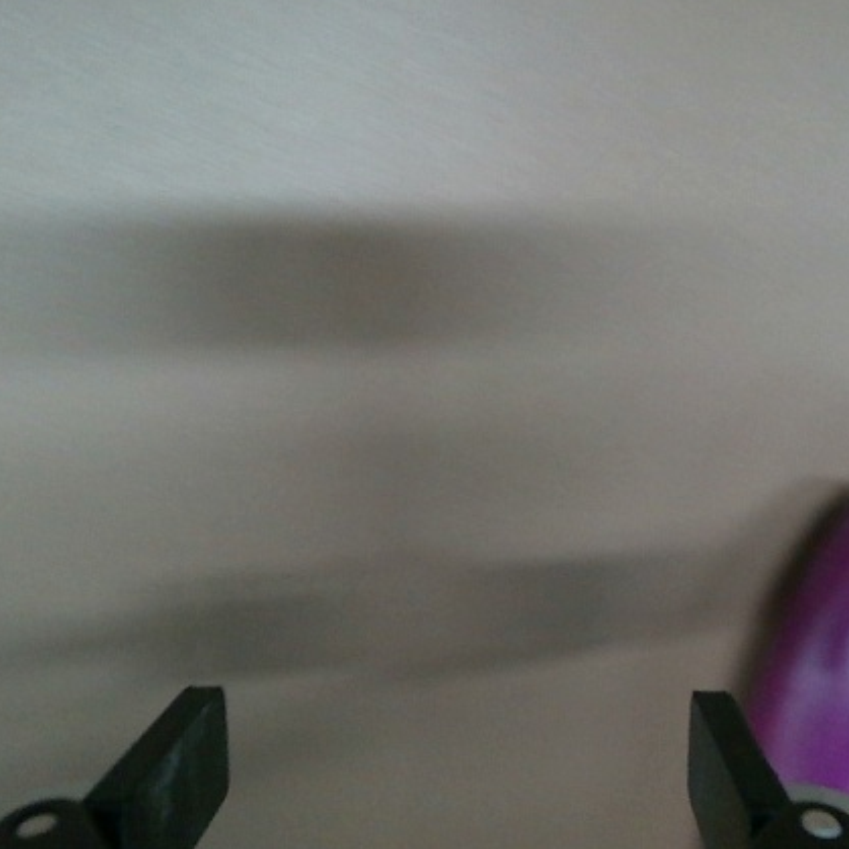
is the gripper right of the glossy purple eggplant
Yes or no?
no
